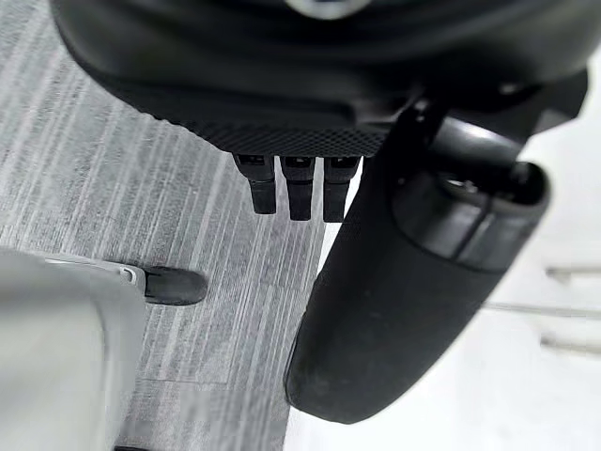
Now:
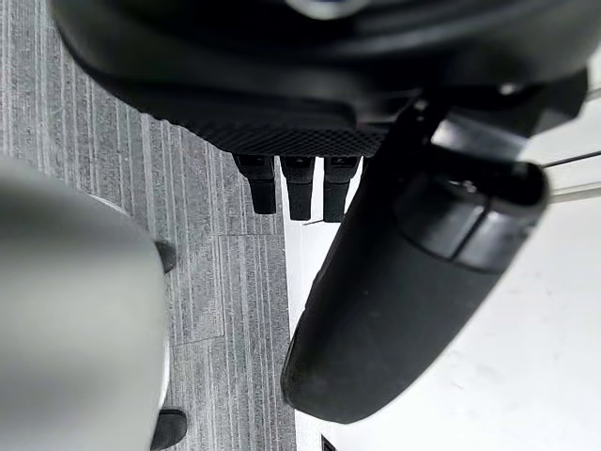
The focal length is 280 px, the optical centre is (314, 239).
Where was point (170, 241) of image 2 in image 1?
[206, 274]
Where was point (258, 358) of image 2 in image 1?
[253, 419]
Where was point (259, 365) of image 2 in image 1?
[252, 428]
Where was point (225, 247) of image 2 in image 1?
[254, 292]
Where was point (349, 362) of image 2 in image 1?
on the gripper
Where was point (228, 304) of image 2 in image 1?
[240, 352]
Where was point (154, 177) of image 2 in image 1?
[212, 212]
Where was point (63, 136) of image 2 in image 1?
[148, 161]
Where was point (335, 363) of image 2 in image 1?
on the gripper
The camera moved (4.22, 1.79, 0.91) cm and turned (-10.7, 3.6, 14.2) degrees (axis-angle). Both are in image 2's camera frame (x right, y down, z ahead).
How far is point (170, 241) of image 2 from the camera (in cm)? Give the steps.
Match in image 1: (206, 274)
Lens distortion: small
Corrected for the turn = (206, 274) rotated by (10.7, -3.6, -14.2) degrees = (193, 250)
Parallax in x = 193 - 170 = 23 px
Pixels from centre = 193 - 314 = -121 px
Depth = (focal length * move right - pixels from centre * move ahead) / parallax = (280 * 4.22 - (-121) * 0.91) / 23 = (1181.6 - (-110.11)) / 23 = 1291.71 / 23 = 56.2 cm
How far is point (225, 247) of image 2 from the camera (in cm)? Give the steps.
Match in image 1: (254, 292)
Lens distortion: small
Corrected for the turn = (254, 292) rotated by (10.7, -3.6, -14.2) degrees = (245, 255)
Parallax in x = 245 - 225 = 20 px
Pixels from centre = 245 - 314 = -69 px
Depth = (focal length * move right - pixels from centre * move ahead) / parallax = (280 * 4.22 - (-69) * 0.91) / 20 = (1181.6 - (-62.79)) / 20 = 1244.39 / 20 = 62.2 cm
